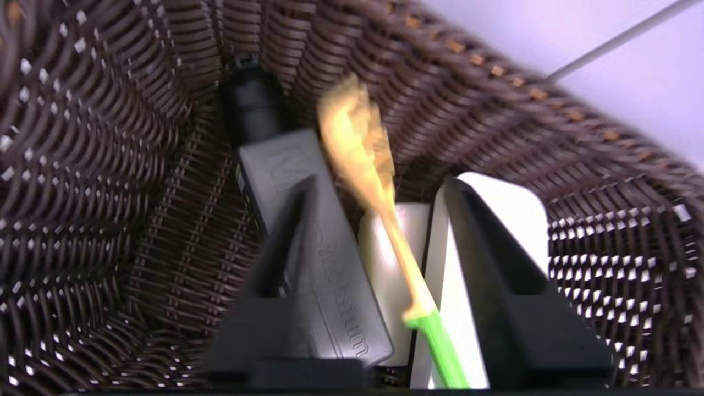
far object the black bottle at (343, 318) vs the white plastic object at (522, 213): The white plastic object.
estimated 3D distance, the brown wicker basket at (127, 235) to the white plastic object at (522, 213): 20.9 centimetres.
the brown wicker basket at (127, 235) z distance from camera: 18.4 centimetres.
